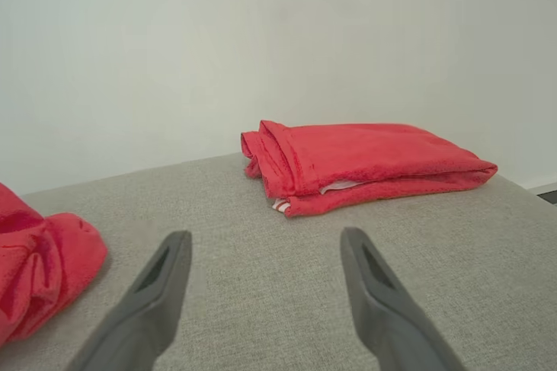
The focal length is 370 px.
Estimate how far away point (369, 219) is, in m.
0.31
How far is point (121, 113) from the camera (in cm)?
58.0
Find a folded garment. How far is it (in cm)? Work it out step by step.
Location: (363, 161)
Edge pixels: (246, 168), (493, 174)
Size in the image = √((493 − 246)² + (174 − 168)²) = 247 px
Real size ≈ 23.7 cm
Depth = focal length × real size / size in the image = 370 × 23.7 / 247 = 35.5 cm
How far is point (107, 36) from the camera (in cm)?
52.7
